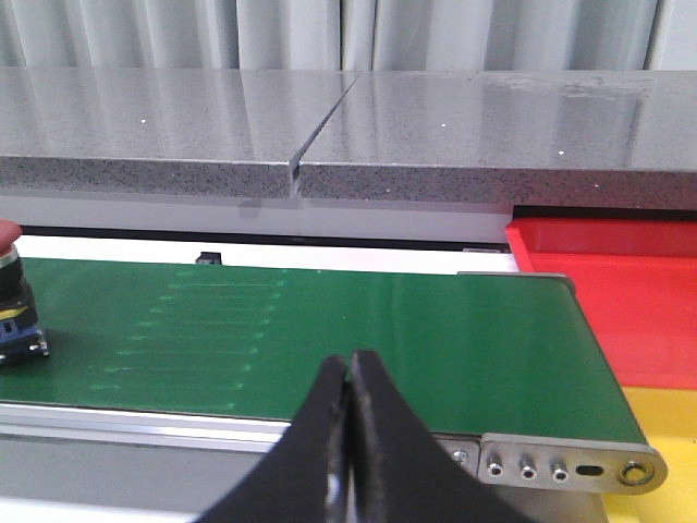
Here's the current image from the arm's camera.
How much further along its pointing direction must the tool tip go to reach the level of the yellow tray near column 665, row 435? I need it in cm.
17.3 centimetres
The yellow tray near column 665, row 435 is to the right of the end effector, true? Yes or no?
yes
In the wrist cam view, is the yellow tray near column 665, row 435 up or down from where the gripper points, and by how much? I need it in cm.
down 15.2 centimetres
